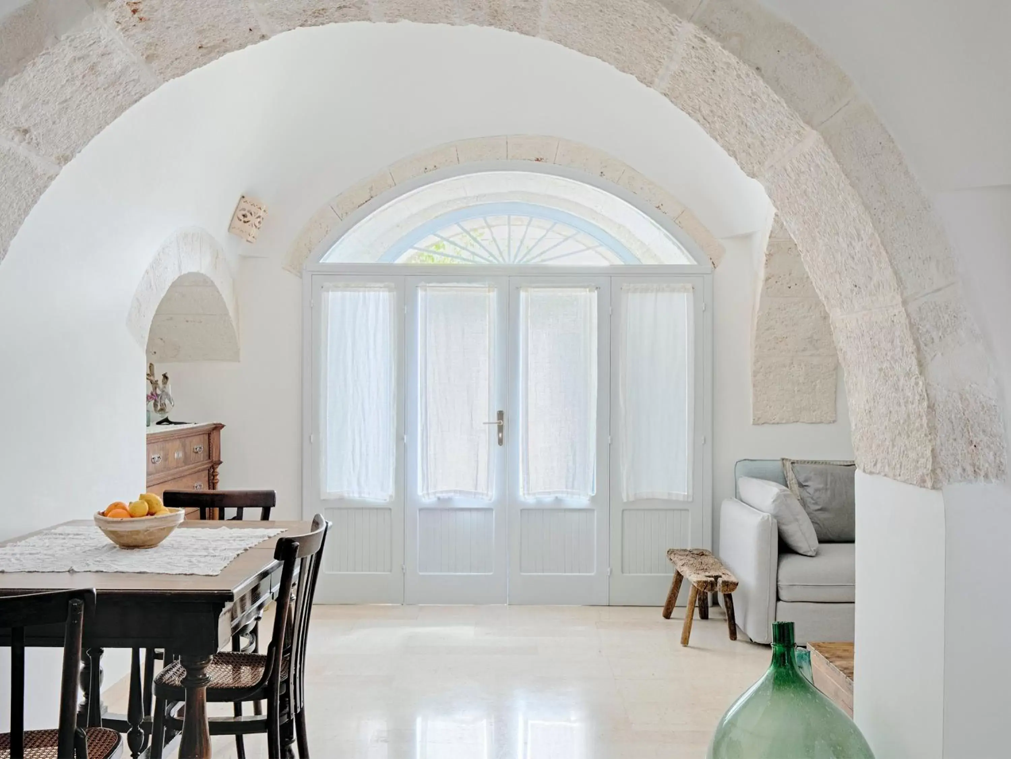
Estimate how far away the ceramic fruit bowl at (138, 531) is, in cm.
260.9
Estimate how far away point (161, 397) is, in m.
4.879
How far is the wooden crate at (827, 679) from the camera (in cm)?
247.9
